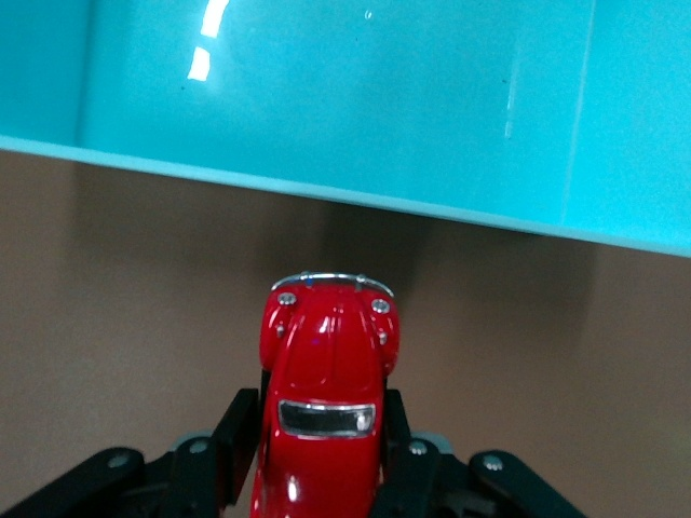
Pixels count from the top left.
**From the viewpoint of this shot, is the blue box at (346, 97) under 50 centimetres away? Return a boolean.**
True

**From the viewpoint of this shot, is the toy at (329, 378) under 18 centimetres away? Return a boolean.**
True

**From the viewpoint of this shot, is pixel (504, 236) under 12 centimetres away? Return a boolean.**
False

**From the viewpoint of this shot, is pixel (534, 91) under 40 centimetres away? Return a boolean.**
True

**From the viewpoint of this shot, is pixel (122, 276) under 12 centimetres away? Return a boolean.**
False

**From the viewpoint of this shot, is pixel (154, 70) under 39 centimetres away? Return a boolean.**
True

